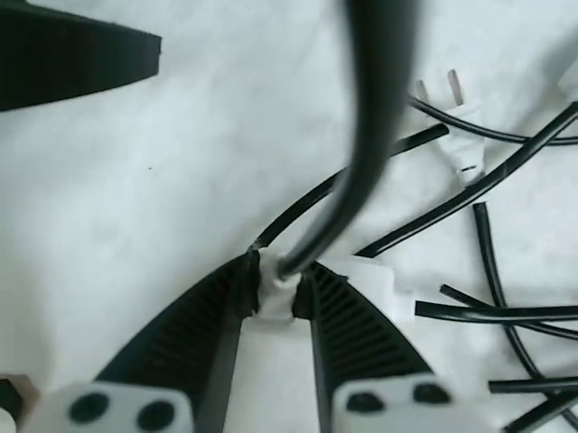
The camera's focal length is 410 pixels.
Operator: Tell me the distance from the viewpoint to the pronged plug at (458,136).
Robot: Roughly 6.4 inches.
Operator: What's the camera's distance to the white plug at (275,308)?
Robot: It's about 5.0 inches away.
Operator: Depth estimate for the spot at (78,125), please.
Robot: Roughly 8.1 inches.
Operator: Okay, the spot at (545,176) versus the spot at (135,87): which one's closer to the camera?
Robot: The spot at (545,176) is nearer.
